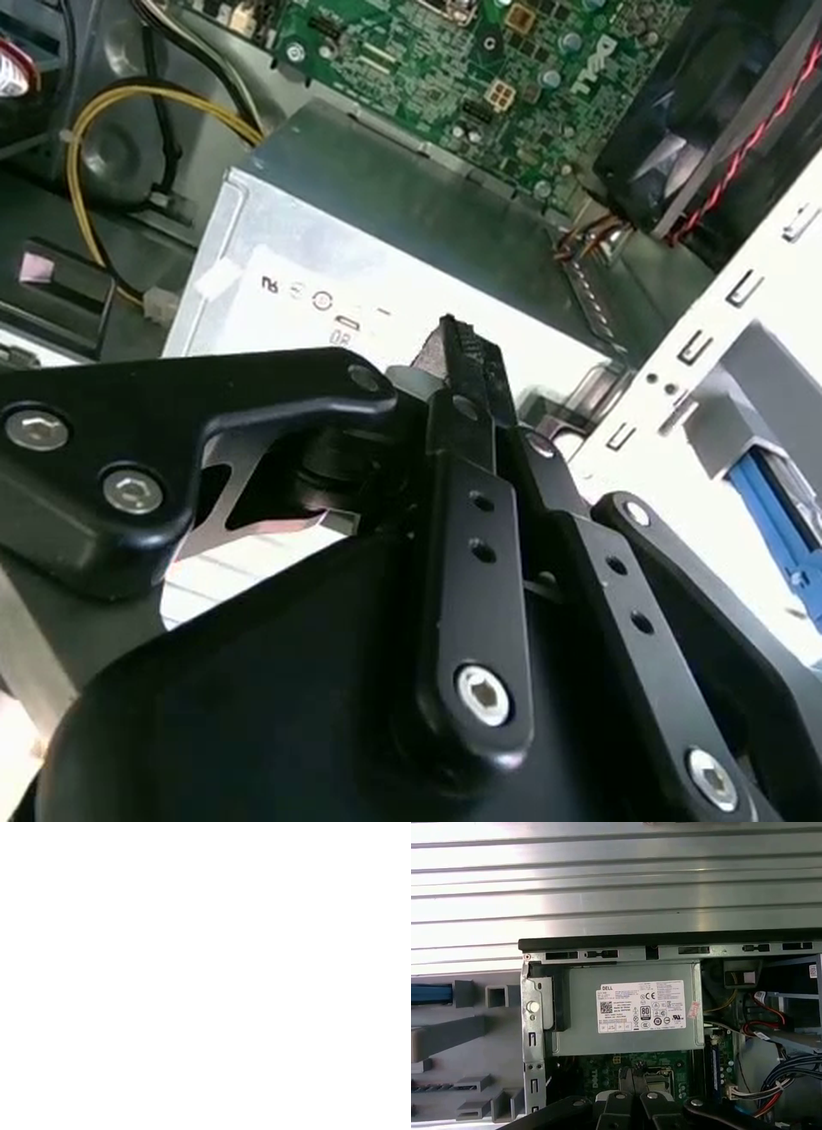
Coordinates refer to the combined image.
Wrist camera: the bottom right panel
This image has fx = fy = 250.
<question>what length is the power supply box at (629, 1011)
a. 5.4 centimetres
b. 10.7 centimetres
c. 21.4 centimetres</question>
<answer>b</answer>
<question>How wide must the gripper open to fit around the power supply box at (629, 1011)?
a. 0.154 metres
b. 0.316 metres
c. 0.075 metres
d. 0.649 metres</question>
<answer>c</answer>
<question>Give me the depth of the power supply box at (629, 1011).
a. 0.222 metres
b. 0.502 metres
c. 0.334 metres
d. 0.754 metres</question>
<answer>a</answer>
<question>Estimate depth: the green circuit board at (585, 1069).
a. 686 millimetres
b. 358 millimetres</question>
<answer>b</answer>
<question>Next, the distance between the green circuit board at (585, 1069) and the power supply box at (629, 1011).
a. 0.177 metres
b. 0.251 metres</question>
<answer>a</answer>
